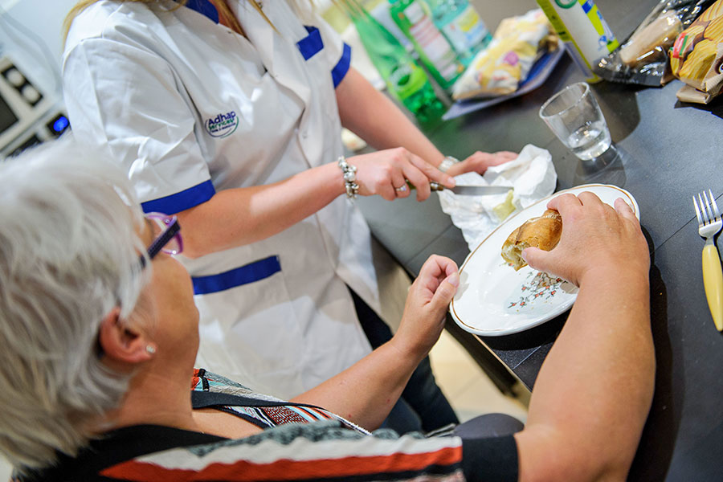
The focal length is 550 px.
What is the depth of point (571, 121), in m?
1.07
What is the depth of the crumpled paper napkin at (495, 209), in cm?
111.2
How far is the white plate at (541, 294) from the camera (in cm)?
89.8
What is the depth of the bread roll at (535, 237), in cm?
87.6
